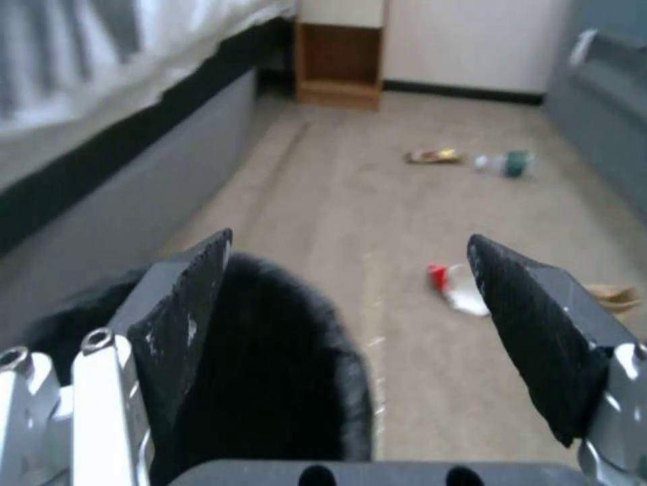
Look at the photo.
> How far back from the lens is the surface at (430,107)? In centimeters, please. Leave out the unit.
160.5
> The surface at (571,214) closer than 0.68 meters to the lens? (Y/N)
N
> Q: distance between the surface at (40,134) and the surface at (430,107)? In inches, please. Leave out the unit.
60.5
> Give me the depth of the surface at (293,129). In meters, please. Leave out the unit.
1.350
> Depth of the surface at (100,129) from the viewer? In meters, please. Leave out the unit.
0.533
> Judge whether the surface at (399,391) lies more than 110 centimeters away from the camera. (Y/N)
N
